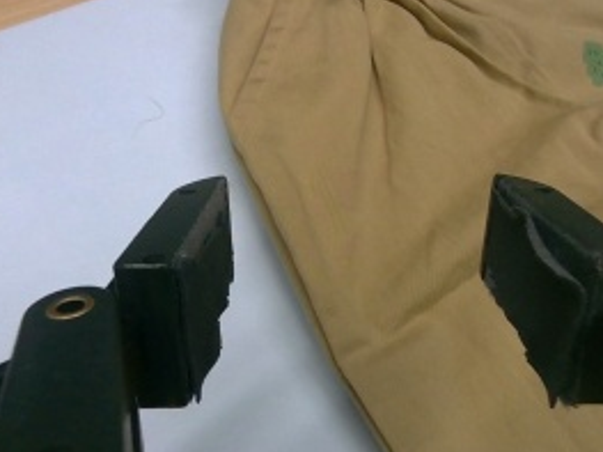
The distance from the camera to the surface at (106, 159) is 21 cm.
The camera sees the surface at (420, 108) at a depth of 24 cm.
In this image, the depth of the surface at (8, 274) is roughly 18 cm.
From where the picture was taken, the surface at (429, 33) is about 27 cm away.
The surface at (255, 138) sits 21 cm from the camera.
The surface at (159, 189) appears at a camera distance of 21 cm.
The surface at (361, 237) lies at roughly 20 cm from the camera.
